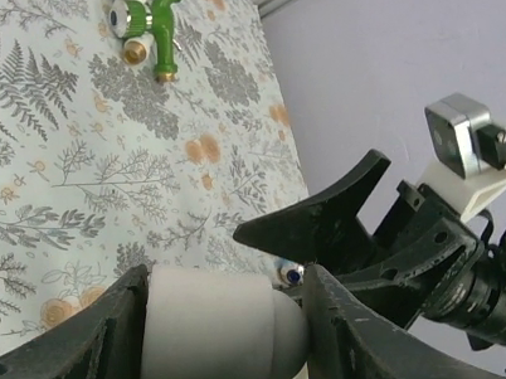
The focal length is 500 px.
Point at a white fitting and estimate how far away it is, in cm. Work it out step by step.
Position in the image: (225, 338)
Endpoints: (145, 331), (307, 344)
Apparent size = sqrt((307 - 145)^2 + (344 - 331)^2) = 163 px
True size ≈ 4.1 cm
Depth = focal length * true size / apparent size = 500 * 4.1 / 163 = 12.6 cm
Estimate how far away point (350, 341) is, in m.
0.09
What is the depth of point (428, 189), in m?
0.32
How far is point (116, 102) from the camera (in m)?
0.50
